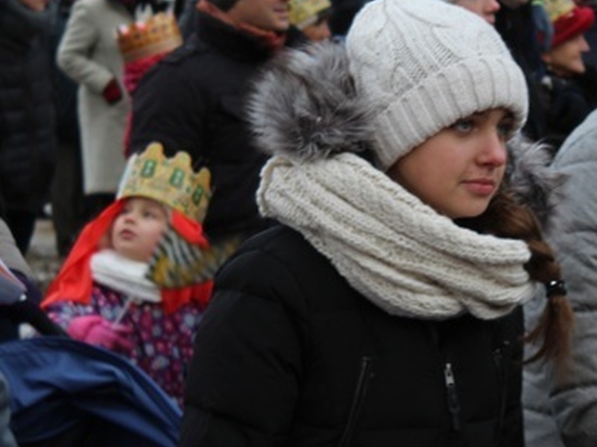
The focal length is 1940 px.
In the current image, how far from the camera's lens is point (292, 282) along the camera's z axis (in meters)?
3.05

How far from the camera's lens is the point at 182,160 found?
18.7 ft

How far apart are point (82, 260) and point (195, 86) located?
697mm

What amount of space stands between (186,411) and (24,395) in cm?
168

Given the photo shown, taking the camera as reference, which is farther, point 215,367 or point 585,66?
point 585,66

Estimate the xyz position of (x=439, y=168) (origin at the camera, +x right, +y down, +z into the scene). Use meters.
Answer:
(0.23, -0.09, 3.18)

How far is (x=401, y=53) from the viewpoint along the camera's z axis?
317 centimetres

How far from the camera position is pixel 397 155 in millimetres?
3170

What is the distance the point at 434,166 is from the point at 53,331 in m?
2.18

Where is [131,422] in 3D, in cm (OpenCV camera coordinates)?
(-40, 48, 469)

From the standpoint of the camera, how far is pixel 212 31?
617cm

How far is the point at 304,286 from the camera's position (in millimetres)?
3060

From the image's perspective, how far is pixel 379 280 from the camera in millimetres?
3045

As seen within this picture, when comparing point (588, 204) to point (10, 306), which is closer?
point (588, 204)

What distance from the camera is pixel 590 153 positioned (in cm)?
348

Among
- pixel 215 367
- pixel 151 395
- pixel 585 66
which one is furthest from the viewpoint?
pixel 585 66

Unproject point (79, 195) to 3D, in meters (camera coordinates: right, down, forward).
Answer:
(-1.40, -0.18, 12.45)

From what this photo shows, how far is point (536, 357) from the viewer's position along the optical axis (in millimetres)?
3310

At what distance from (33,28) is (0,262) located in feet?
16.8

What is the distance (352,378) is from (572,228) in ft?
1.92

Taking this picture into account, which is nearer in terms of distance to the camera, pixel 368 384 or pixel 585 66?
pixel 368 384

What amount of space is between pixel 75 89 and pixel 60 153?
42cm

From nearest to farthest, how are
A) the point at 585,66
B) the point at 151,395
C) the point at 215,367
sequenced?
the point at 215,367, the point at 151,395, the point at 585,66
